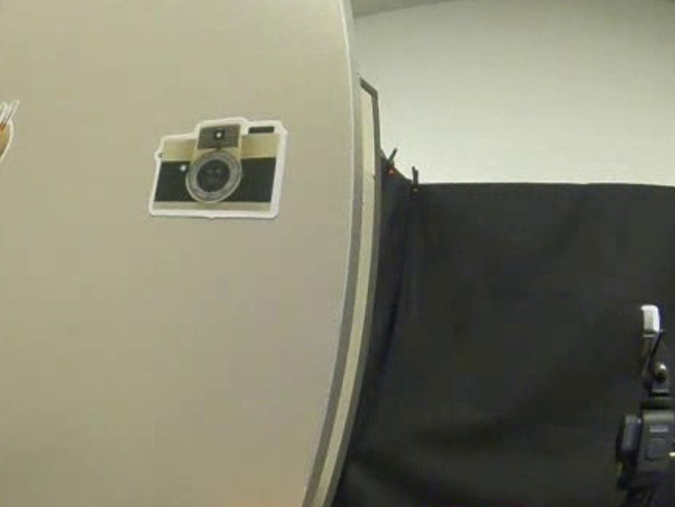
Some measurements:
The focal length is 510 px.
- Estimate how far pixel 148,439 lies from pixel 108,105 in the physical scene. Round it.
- I get 15 cm.
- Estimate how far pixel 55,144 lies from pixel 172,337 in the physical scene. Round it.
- I get 12 cm.
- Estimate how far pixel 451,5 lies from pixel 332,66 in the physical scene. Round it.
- I get 278 cm.
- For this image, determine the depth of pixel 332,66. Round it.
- Approximately 16 cm.
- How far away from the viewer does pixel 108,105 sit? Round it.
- About 19 cm from the camera.
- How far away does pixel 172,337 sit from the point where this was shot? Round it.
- About 15 cm from the camera.
